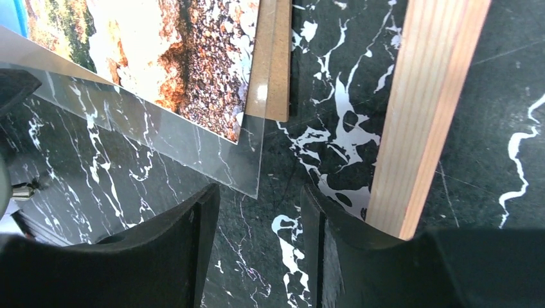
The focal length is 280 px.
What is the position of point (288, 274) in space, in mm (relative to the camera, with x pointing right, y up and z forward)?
(11, -83, 196)

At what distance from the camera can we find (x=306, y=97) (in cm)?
12.7

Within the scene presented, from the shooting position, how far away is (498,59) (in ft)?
0.289

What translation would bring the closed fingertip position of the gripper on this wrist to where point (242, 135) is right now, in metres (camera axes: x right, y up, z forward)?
(-0.009, 0.030, 0.008)

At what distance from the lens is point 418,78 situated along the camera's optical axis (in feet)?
0.283

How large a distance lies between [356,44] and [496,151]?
64mm

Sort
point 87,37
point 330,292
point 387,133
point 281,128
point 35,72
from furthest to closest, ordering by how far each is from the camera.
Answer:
point 35,72 > point 87,37 > point 281,128 > point 387,133 > point 330,292

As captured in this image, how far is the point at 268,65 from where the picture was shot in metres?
0.123

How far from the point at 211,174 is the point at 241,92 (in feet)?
0.233

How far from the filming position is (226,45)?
12.8 centimetres

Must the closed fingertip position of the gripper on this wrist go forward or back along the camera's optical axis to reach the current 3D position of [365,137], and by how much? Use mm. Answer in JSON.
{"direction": "back", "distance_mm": 27}

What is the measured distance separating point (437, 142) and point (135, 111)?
187 mm

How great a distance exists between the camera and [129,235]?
0.078m

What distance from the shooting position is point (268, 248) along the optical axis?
19.4 centimetres

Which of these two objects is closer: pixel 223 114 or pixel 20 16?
pixel 223 114

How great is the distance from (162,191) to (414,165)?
0.194 metres

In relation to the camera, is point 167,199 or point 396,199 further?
point 167,199

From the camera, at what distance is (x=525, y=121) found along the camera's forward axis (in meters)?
0.092

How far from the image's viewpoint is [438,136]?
9.5 centimetres

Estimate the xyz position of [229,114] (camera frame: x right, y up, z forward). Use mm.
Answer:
(-22, 22, 145)

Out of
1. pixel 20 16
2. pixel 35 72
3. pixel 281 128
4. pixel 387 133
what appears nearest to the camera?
pixel 387 133

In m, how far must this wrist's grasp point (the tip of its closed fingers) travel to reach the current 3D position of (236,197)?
0.040

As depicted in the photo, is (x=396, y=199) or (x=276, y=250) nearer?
(x=396, y=199)

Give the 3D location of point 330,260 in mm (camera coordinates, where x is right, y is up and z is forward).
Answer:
(16, -28, 76)

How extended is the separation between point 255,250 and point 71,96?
19.8cm

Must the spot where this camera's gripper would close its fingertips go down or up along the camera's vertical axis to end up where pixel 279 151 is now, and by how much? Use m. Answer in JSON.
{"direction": "up", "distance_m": 0.021}

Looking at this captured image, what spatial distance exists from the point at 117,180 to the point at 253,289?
16.1cm
